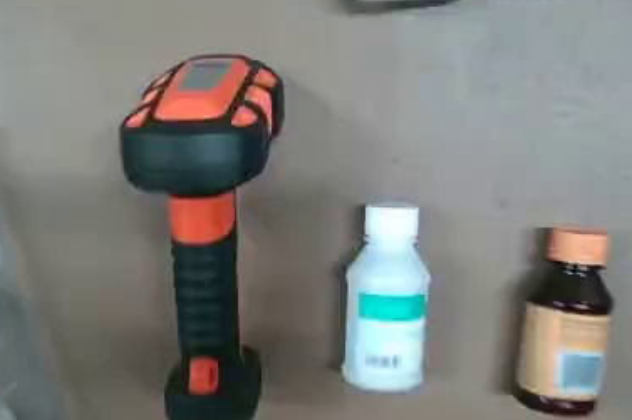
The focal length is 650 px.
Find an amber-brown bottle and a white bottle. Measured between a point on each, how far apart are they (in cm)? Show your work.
Amber-brown bottle: pixel (570, 305), depth ≈ 34.0 cm
White bottle: pixel (388, 275), depth ≈ 34.3 cm
Difference across the image ≈ 9.7 cm
Depth difference = 34.3 − 34.0 = 0.3 cm
Distance = √(difference across the image² + depth difference²) = √(9.7² + 0.3²) = 9.7 cm
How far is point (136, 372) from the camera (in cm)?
41.3
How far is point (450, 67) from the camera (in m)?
0.352
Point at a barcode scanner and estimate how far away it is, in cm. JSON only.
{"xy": [196, 136], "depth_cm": 27.4}
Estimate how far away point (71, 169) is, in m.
0.386
